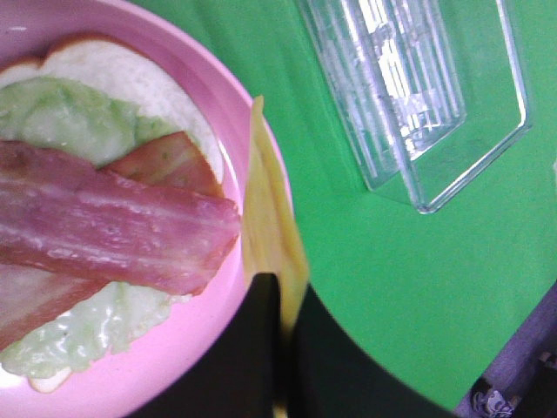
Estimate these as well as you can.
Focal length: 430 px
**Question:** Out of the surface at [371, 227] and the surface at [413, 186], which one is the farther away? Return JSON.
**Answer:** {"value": "surface at [371, 227]"}

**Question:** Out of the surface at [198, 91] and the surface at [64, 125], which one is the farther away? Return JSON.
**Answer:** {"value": "surface at [198, 91]"}

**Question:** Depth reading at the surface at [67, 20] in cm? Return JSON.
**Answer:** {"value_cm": 17}

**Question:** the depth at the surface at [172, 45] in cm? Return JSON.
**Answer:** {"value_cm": 19}

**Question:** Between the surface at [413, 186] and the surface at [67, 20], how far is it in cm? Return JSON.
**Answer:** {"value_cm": 19}

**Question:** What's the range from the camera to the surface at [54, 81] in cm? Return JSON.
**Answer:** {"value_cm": 16}

